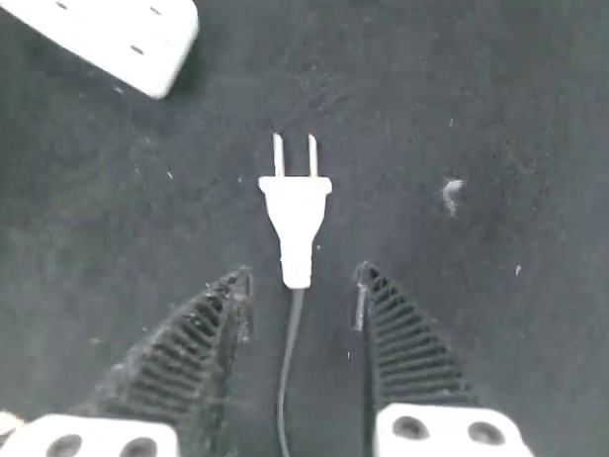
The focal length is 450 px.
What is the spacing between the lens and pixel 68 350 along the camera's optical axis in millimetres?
156

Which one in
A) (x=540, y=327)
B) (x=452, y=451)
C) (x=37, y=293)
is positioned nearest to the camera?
(x=452, y=451)

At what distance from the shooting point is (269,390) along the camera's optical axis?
0.177 m

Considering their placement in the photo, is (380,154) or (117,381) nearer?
(117,381)

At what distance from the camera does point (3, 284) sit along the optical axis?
5.80 inches

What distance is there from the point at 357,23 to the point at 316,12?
15 millimetres

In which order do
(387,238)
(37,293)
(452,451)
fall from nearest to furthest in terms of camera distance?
(452,451) → (37,293) → (387,238)

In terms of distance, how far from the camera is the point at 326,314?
0.177m

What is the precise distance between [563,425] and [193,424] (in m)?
0.204

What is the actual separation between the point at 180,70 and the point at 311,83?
0.045 m

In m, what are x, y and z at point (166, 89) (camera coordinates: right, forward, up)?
(-0.042, 0.137, 0.043)

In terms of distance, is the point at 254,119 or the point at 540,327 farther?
the point at 540,327

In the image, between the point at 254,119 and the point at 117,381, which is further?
the point at 254,119

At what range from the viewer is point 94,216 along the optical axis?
0.493 ft

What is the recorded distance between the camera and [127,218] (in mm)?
153

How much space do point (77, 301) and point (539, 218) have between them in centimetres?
18.4

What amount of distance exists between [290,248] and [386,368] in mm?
79

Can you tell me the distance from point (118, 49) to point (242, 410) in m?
0.134

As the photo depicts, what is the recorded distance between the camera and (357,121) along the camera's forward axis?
167 millimetres

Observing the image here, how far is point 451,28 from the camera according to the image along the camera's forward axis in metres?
0.169

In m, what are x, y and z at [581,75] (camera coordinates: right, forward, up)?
(0.114, 0.187, 0.063)

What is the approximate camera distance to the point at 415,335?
0.099 m

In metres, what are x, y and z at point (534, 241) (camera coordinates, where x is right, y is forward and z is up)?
(0.098, 0.195, -0.006)
